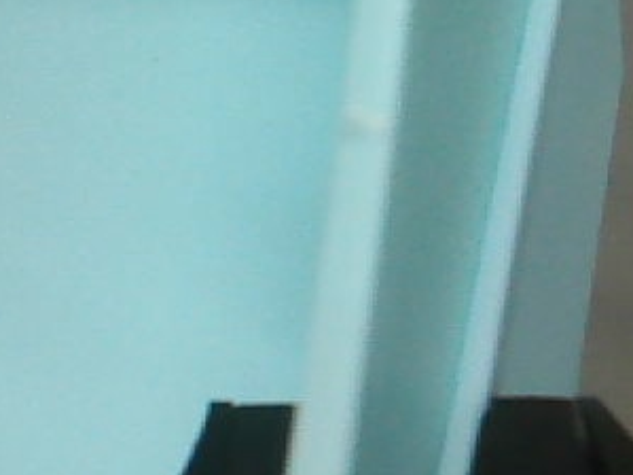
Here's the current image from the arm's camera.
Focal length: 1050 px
nearer item, the spot at pixel (24,64) vs the spot at pixel (371,427)	spot at pixel (371,427)
the spot at pixel (197,295) distance from lens (millimetres)	209
closer to viewer the spot at pixel (536,382) vs the spot at pixel (422,115)	spot at pixel (422,115)
camera-nearest of the spot at pixel (246,353) and the spot at pixel (399,181)	spot at pixel (399,181)
range the spot at pixel (399,181) to the spot at pixel (197,295) (millimetres)	125
